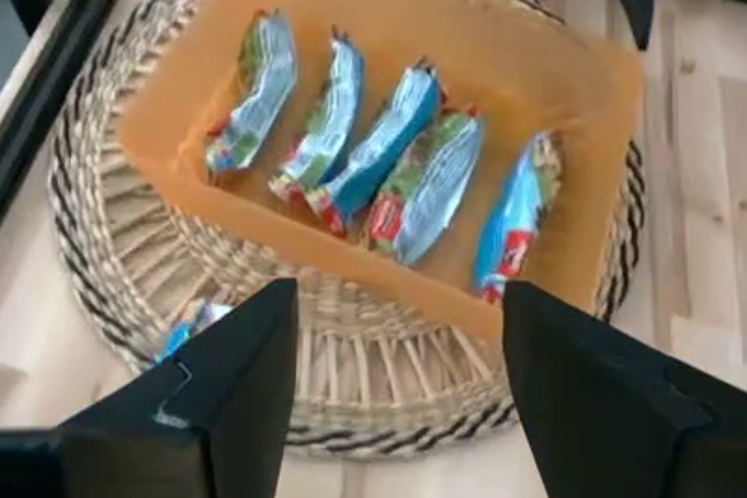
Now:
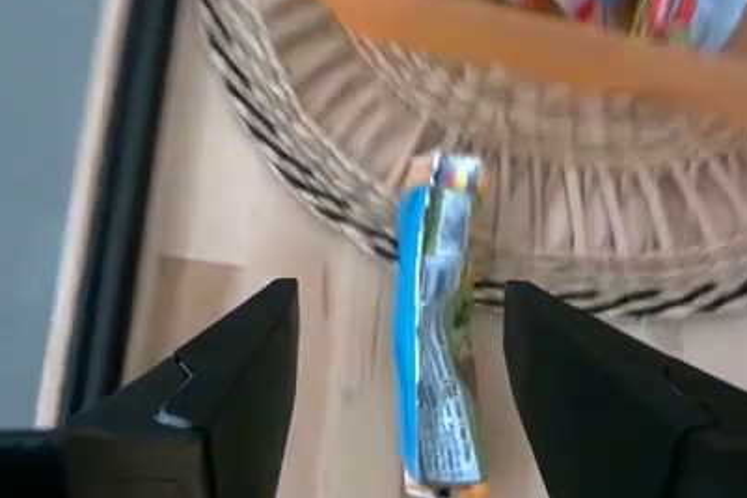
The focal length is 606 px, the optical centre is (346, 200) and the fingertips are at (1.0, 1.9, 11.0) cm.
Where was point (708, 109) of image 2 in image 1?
[410, 302]
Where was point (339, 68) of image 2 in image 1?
[150, 225]
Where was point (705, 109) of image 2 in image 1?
[407, 302]
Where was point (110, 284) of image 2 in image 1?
out of view
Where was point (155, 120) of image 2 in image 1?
out of view
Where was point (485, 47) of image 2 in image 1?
[259, 231]
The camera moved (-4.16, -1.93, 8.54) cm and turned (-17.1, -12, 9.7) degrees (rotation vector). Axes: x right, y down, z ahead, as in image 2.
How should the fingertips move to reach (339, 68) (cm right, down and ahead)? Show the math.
In image 1: (150, 225)
Lens distortion: small
Corrected for the turn = (150, 225) rotated by (17.1, 12, -9.7) degrees = (272, 66)
Disparity in x = 272 − 339 = -67 px
Pixels from centre = 272 − 346 = -74 px
Depth = (focal length × move right − pixels from centre × move ahead) ÷ disparity = (606 × (-4.16) − (-74) × 8.54) ÷ (-67) = (-2520.96 − (-631.96)) ÷ (-67) = -1889 ÷ (-67) = 28.2 cm
Right of the camera = (x − centre x) × depth ÷ focal length = (339 − 346) × 28.2 ÷ 606 = -0.3 cm
Down from the camera = (y − centre y) × depth ÷ focal length = (68 − 200) × 28.2 ÷ 606 = -6.1 cm
Offset = (right, down, depth) − fingertips = (-0.3, -6.1, 28.2) − (1.0, 1.9, 11.0) = (-1.3, -8.0, 17.2) cm
Between the fingers? no
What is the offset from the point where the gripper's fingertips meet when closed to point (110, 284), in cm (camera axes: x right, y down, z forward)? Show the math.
In image 1: out of view, so can't triangulate
Depth ≈ 27.3 cm
Right of the camera = (x − centre x) × depth ÷ focal length = (110 − 346) × 27.3 ÷ 606 = -10.6 cm
Down from the camera = (y − centre y) × depth ÷ focal length = (284 − 200) × 27.3 ÷ 606 = 3.8 cm
Offset = (right, down, depth) − fingertips = (-10.6, 3.8, 27.3) − (1.0, 1.9, 11.0) = (-11.6, 1.9, 16.3) cm
Between the fingers? no
